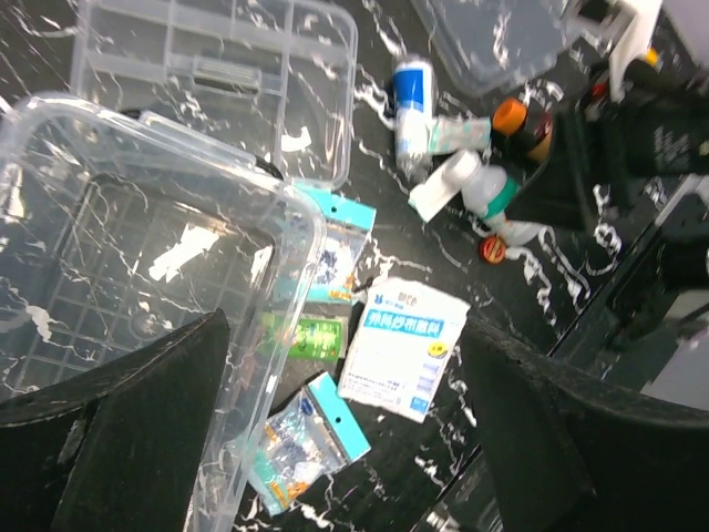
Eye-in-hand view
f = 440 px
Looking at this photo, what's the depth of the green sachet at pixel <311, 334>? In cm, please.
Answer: about 34.4 cm
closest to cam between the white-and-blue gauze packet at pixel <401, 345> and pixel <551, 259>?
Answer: the white-and-blue gauze packet at pixel <401, 345>
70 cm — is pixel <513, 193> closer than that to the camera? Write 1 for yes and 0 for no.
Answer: 1
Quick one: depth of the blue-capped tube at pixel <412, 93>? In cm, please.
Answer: about 37.5 cm
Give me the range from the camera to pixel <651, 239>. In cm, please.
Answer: about 50.3 cm
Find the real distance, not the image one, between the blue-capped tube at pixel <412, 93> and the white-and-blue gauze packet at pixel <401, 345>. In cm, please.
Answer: about 21.8 cm
